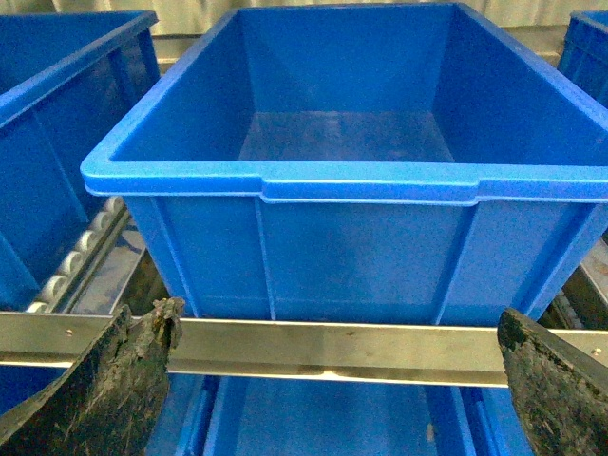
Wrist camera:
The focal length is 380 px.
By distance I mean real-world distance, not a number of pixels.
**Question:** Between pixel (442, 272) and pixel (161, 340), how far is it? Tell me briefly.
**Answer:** I'd say 225 mm.

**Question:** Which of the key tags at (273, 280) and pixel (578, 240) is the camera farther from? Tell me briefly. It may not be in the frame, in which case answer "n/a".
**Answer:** n/a

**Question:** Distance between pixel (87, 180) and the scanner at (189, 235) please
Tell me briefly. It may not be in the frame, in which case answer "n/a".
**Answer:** n/a

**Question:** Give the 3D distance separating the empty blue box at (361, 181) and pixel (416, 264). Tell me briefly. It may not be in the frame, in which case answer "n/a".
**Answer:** They're about 93 mm apart.

